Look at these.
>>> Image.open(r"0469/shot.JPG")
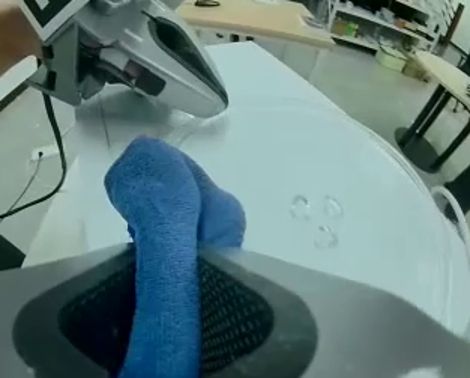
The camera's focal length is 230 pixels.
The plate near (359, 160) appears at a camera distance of 220 millimeters.
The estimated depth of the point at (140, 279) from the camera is 78 millimeters.
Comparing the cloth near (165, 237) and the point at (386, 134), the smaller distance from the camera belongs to the cloth near (165, 237).
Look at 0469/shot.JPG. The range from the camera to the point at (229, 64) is 283 millimeters.
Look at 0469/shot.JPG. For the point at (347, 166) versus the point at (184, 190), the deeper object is the point at (347, 166).
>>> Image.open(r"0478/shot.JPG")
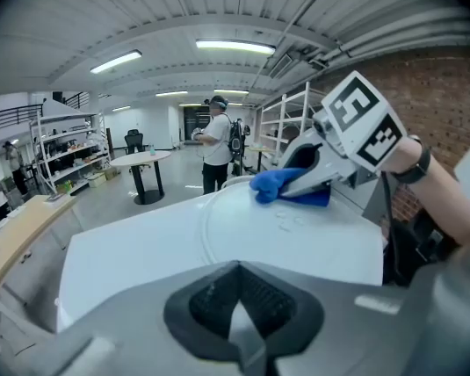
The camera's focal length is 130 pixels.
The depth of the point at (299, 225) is 169 millimeters.
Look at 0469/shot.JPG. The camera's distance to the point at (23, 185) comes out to 1057 millimeters.
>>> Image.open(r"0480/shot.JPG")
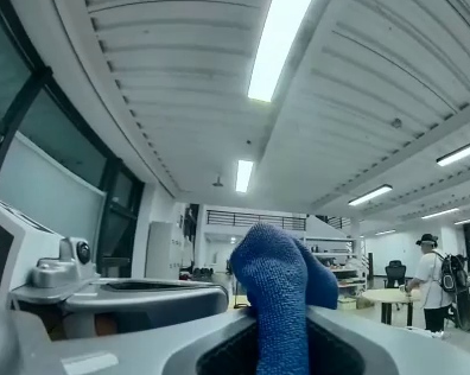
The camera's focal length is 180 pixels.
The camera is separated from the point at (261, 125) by 2166 millimeters.
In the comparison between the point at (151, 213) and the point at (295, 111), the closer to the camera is the point at (295, 111).
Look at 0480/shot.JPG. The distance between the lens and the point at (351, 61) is 1151 millimeters.
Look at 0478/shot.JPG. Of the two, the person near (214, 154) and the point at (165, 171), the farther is the point at (165, 171).
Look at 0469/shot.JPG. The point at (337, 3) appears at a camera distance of 2497 millimeters.
